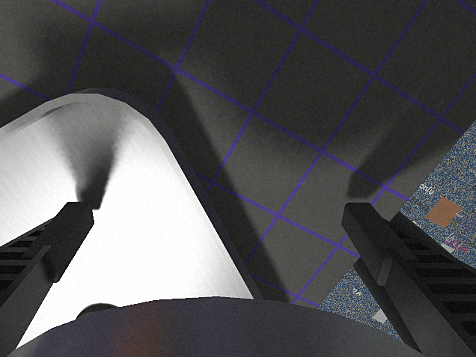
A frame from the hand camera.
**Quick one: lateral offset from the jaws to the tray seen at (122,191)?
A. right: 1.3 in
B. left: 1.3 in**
B

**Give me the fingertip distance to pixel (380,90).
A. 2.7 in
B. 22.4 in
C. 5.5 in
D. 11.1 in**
A

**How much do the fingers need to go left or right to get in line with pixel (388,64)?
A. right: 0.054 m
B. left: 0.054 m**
A

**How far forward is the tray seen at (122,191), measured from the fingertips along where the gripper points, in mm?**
6 mm

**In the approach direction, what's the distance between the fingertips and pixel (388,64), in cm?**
1.3 cm

